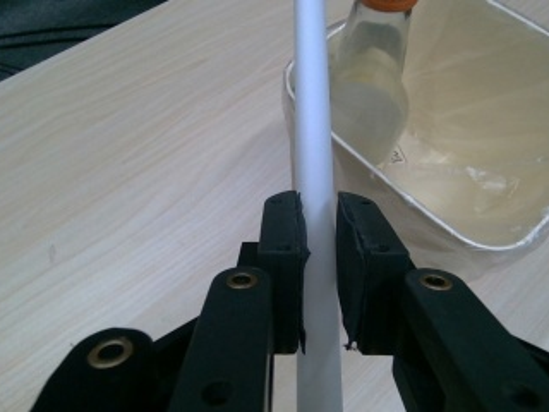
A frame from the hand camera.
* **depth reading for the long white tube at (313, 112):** 0.12 m
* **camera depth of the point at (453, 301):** 0.06 m
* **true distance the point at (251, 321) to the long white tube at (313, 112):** 0.08 m
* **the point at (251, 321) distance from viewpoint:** 0.06 m
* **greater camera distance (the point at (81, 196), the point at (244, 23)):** the point at (244, 23)
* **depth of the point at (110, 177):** 0.35 m
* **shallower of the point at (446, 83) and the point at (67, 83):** the point at (446, 83)
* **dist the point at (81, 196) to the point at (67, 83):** 0.15 m
